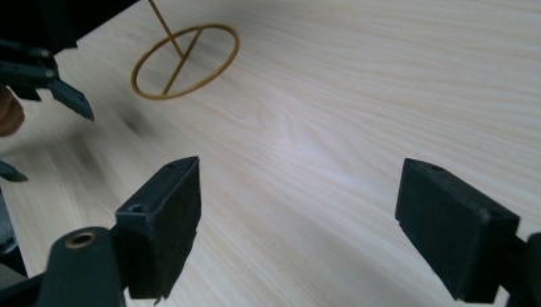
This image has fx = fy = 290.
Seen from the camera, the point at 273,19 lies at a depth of forty centimetres.
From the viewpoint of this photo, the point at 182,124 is thirty-two centimetres away.
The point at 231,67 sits thirty-six centimetres from the camera.
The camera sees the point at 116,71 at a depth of forty-three centimetres.
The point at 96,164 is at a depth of thirty-one centimetres.
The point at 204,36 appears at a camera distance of forty-two centimetres.
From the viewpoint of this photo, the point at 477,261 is seven centimetres away.
